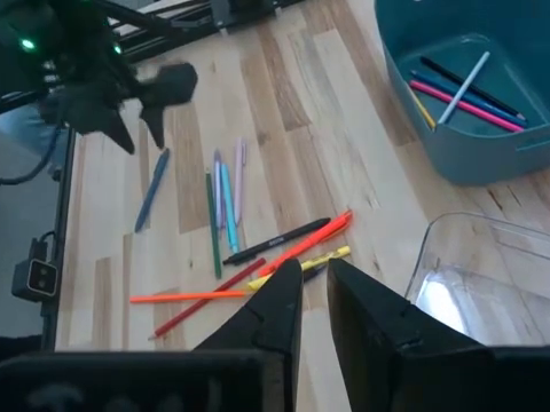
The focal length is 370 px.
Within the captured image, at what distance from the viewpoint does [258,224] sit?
0.486 metres

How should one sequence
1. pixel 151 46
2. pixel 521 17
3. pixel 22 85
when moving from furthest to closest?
pixel 151 46 > pixel 521 17 > pixel 22 85

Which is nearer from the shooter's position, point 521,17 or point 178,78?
point 178,78

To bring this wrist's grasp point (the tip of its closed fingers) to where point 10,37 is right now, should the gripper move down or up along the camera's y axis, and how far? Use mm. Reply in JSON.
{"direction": "up", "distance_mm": 156}

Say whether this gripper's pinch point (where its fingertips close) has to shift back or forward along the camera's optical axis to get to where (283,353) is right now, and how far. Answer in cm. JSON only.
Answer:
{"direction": "back", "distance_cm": 5.1}

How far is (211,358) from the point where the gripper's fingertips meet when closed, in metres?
0.076

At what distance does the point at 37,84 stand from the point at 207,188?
0.800 ft

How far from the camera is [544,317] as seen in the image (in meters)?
0.358

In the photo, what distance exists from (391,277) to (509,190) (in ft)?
0.566

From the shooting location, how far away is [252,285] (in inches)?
17.19

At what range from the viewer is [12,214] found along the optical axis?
5.872 ft

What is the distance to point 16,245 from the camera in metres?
1.686

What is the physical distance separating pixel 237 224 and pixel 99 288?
8.13 inches

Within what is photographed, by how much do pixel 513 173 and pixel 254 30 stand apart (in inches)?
19.58

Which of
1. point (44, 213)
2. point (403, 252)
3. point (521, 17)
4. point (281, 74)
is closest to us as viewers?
point (403, 252)

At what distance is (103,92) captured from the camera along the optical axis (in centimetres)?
36.9

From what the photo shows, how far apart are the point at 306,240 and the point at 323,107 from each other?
0.714ft

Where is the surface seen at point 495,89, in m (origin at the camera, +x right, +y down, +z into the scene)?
(0.292, -0.154, 0.488)

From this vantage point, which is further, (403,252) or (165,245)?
(165,245)

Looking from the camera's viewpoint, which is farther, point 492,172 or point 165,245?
point 165,245

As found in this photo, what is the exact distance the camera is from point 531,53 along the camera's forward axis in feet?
1.514

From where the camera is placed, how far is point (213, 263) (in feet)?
1.556

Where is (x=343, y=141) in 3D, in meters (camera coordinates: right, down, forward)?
(0.094, -0.089, 0.515)

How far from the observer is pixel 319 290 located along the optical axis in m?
0.426

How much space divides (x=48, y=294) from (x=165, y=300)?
0.164 m

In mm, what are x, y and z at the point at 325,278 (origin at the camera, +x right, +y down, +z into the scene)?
(59, 84, 431)

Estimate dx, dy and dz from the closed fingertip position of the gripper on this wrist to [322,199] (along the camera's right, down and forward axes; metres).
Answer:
(0.050, -0.027, 0.371)
